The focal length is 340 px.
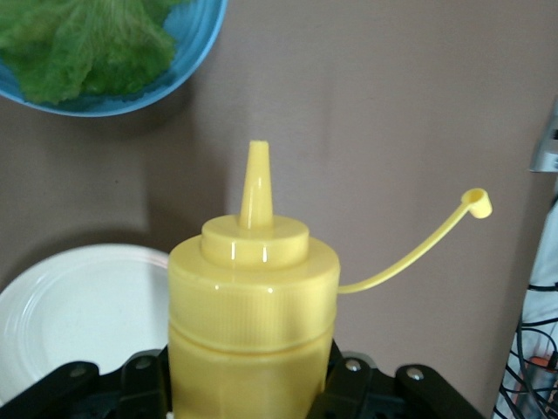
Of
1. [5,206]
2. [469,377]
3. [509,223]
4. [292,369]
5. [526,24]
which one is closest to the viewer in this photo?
[292,369]

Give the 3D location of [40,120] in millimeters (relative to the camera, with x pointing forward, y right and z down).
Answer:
(247, -178, -67)

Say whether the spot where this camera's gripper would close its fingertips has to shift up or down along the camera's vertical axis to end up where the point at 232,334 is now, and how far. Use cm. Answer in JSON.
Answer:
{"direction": "up", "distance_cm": 2.8}

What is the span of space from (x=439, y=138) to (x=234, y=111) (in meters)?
0.20

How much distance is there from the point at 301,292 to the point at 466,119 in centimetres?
31.9

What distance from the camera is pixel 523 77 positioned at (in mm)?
331

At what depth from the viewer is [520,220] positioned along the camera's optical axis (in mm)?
385

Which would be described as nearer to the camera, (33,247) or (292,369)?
(292,369)

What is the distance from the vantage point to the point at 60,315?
0.930ft

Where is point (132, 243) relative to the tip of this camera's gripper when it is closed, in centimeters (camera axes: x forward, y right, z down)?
(12.3, -11.5, -3.2)

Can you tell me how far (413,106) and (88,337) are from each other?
0.36 m

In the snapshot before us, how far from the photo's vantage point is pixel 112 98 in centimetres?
23.7

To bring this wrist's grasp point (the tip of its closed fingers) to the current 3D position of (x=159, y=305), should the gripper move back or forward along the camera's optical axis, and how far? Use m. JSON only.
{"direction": "forward", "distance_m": 0.138}

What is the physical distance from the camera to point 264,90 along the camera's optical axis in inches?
10.94

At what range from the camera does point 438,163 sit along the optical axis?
337 millimetres

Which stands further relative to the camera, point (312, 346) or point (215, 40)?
point (215, 40)

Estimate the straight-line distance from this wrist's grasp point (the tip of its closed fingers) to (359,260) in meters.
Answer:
0.21

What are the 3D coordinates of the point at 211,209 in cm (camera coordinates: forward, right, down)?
(29.5, -6.1, -0.2)

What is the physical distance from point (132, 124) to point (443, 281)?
356 millimetres

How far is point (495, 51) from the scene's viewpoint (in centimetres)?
31.6

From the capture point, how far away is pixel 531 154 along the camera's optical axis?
1.185 ft

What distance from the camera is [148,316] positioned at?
30.2 centimetres

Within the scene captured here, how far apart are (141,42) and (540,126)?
390 millimetres

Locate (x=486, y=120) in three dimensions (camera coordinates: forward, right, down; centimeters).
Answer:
(33.6, 20.6, -9.1)

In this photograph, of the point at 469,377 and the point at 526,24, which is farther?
the point at 469,377

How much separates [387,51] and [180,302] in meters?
0.29

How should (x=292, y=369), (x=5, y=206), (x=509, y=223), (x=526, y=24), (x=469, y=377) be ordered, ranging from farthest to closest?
(x=469, y=377) > (x=509, y=223) > (x=526, y=24) > (x=5, y=206) > (x=292, y=369)
